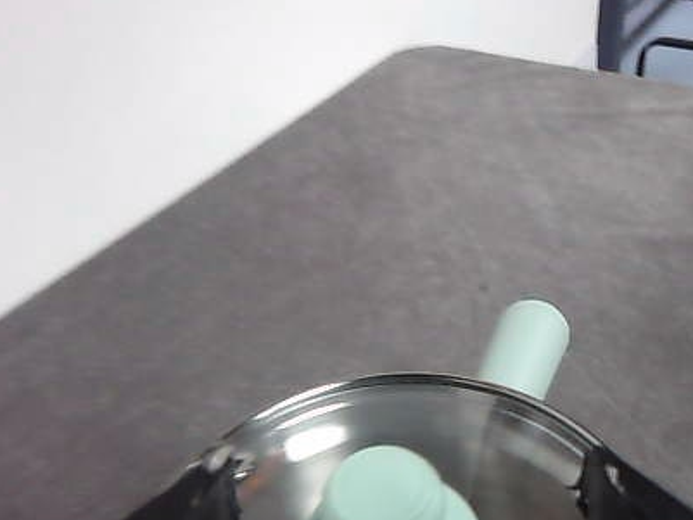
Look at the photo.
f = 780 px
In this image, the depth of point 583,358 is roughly 18.6 inches.
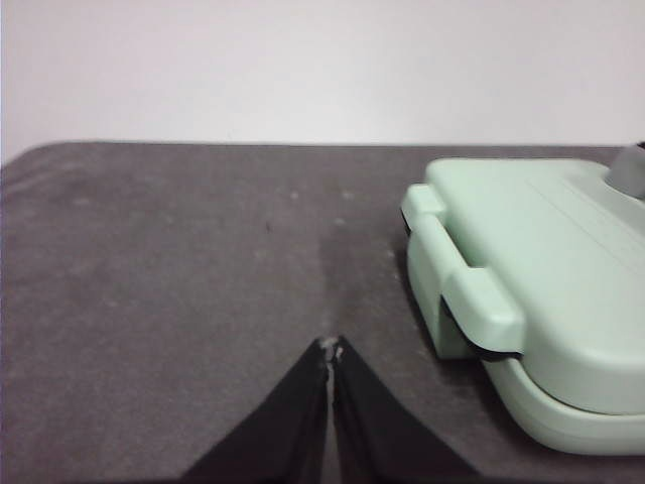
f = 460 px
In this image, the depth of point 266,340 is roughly 12.6 inches.
